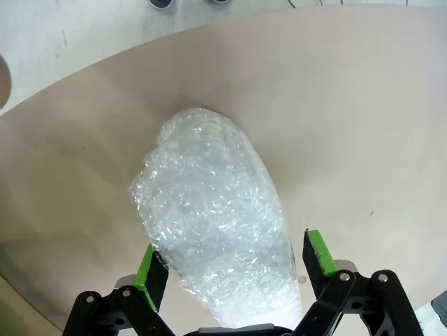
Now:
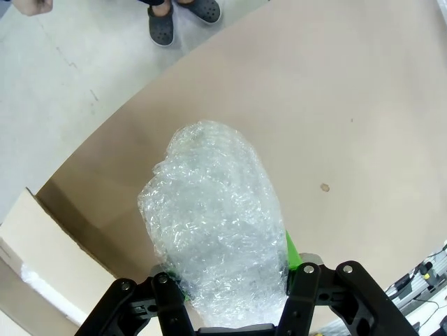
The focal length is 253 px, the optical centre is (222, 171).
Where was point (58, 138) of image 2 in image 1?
[13, 73]
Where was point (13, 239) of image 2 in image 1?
out of view
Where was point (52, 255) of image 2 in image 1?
out of view
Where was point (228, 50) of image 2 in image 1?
[253, 54]
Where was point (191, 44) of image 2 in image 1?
[187, 14]
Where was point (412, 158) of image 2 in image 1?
[405, 260]
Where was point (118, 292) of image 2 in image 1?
on the gripper
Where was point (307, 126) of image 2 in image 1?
[318, 209]
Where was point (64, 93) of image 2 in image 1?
[35, 26]
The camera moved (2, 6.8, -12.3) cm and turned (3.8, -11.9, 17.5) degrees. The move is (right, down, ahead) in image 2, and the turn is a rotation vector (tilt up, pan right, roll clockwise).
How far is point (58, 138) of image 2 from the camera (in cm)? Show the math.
Same point in image 1: (13, 73)
Lens distortion: too large to triangulate
Depth ≈ 116.3 cm
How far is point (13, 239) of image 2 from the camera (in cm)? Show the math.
Same point in image 1: out of view, so can't triangulate
Depth ≈ 22.1 cm
